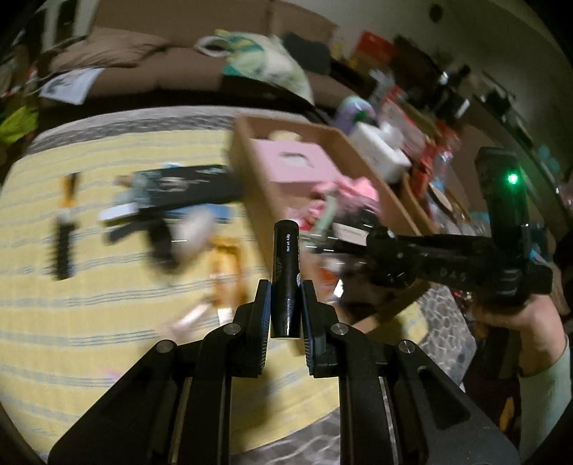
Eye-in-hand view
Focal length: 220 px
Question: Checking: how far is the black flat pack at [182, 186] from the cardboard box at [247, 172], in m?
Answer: 0.093

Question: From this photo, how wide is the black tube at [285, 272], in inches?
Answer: 0.6

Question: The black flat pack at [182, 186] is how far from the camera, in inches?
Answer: 11.1

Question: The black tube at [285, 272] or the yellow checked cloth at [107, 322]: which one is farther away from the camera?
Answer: yellow checked cloth

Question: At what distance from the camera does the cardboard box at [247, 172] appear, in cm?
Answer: 29.6

